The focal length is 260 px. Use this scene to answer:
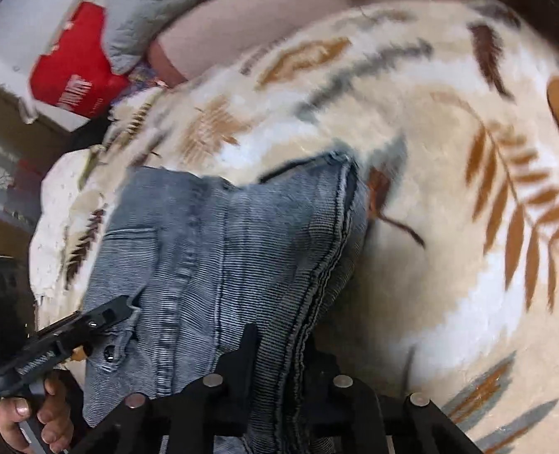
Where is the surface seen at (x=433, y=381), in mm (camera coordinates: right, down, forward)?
(77, 72, 91)

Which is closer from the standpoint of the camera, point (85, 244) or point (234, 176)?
point (234, 176)

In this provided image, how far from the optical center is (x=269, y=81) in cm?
30.6

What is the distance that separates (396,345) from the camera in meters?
0.11

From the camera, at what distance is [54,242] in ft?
1.54

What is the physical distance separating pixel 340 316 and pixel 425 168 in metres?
0.10

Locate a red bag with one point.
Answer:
[73,80]

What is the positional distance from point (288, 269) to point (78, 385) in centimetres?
42.6

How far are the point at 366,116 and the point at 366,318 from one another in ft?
0.53

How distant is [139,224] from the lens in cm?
17.8

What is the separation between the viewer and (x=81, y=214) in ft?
1.30

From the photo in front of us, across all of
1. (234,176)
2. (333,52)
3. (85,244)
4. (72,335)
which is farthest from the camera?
(85,244)

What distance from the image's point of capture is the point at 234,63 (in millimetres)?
425

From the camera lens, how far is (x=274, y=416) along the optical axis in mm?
80

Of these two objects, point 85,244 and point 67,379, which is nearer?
point 67,379

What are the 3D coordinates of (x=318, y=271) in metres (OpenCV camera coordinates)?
(0.017, 0.020, 0.110)

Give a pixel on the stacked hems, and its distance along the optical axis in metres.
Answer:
[310, 303], 0.102 metres

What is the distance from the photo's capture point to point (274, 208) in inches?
5.66

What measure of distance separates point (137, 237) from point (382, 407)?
189 mm
